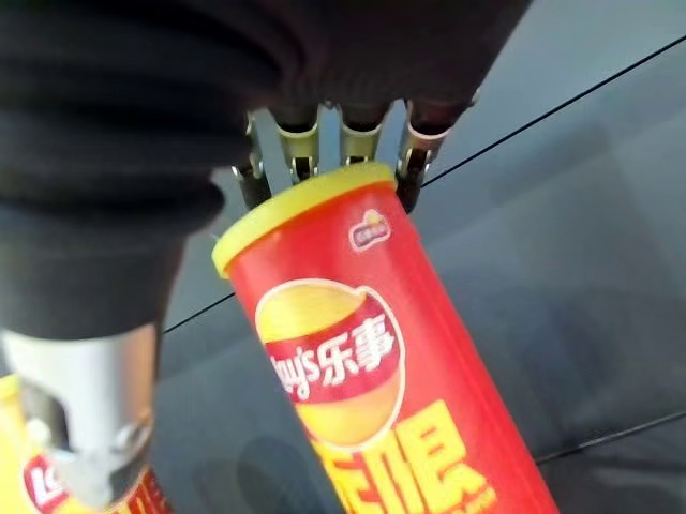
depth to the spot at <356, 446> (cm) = 9
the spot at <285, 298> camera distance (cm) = 9
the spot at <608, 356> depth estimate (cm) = 24
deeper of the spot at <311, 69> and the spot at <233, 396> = spot at <233, 396>
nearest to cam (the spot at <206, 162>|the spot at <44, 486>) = spot at <206, 162>
